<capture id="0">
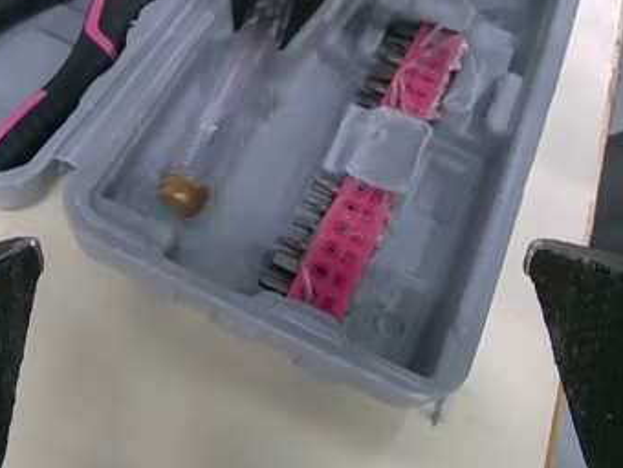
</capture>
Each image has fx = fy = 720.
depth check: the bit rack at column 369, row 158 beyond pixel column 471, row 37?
No.
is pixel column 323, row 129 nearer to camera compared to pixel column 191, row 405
No.
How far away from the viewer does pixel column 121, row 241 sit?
That's 0.189 m.
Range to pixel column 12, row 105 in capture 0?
That's 0.215 m.
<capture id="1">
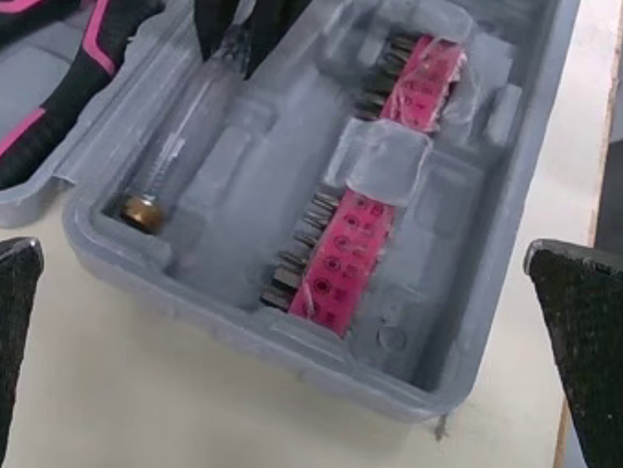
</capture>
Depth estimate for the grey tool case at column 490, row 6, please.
Roughly 0.291 m.
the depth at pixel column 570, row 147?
Close to 0.272 m.
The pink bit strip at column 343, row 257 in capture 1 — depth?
Roughly 0.208 m.
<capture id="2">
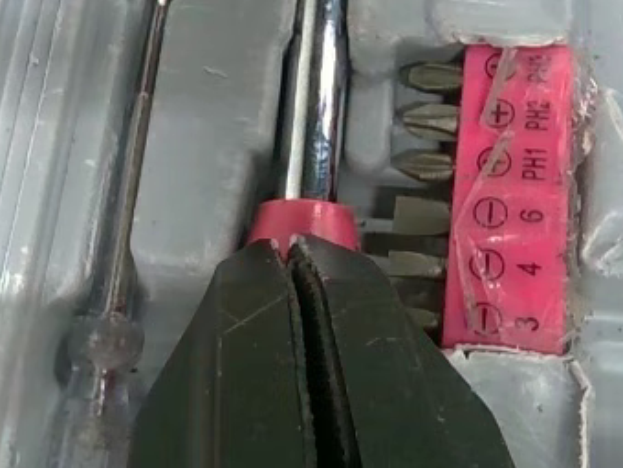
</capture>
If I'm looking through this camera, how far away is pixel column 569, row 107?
Roughly 0.116 m from the viewpoint.
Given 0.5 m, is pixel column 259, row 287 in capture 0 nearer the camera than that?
Yes.
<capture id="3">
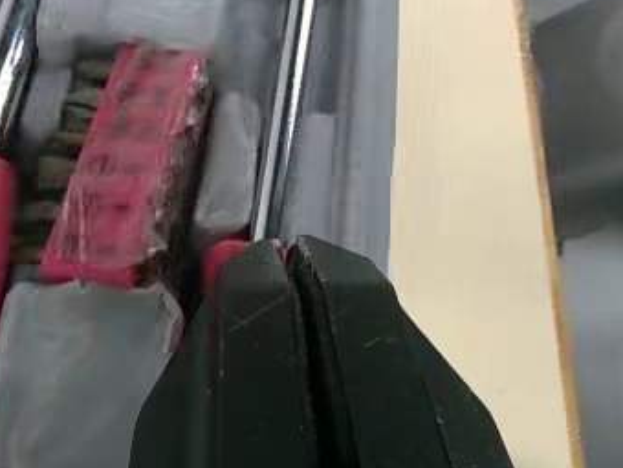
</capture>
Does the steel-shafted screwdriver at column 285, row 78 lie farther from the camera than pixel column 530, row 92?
No.
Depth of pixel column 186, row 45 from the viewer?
The camera is 0.136 m from pixel column 186, row 45.
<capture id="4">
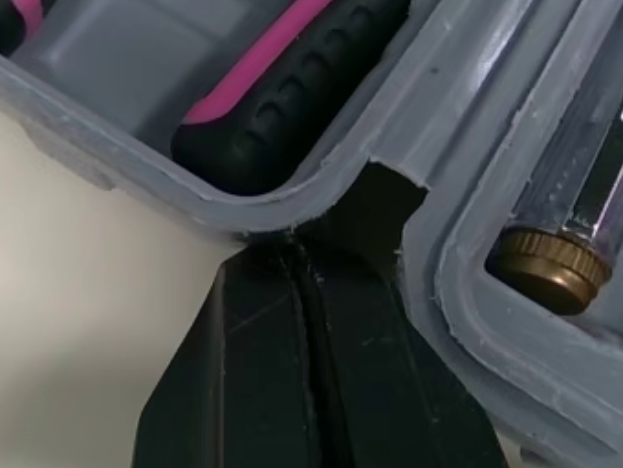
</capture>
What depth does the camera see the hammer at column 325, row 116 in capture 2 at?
Looks like 0.118 m.
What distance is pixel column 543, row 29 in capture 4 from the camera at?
That's 0.095 m.
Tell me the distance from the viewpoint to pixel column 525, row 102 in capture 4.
That's 0.091 m.
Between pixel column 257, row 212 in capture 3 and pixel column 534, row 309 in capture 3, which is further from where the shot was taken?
Probably pixel column 534, row 309 in capture 3.
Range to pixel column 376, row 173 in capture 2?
It's about 0.120 m away.
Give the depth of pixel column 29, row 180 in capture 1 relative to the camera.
About 0.197 m from the camera.
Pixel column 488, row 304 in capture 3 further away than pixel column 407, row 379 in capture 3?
Yes.
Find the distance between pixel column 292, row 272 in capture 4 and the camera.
Depth: 0.083 m.
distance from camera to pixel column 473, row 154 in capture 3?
It's about 0.160 m away.
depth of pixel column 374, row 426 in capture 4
Somewhere near 0.061 m.
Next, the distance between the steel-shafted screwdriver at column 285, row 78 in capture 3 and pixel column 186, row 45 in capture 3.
Around 0.020 m, point to point.
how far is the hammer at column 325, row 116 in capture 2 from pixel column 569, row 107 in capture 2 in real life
I get 0.037 m.
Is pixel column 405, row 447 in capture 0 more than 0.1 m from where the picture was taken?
Yes.
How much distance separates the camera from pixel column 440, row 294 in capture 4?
It's roughly 0.083 m from the lens.
